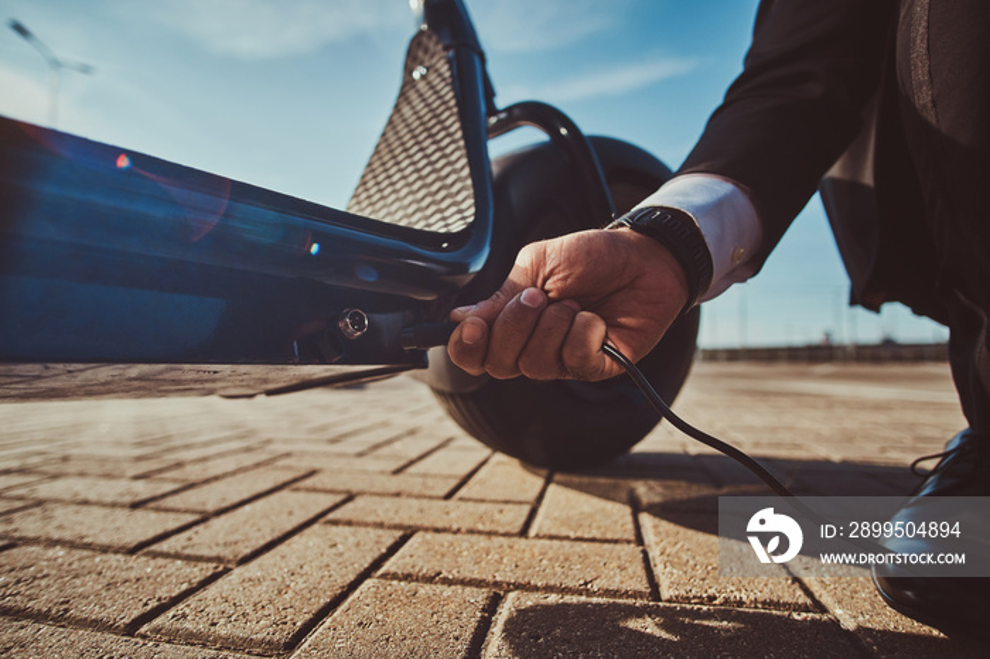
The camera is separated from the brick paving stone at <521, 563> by 449 millimeters.
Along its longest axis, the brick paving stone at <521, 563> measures 181 millimeters.
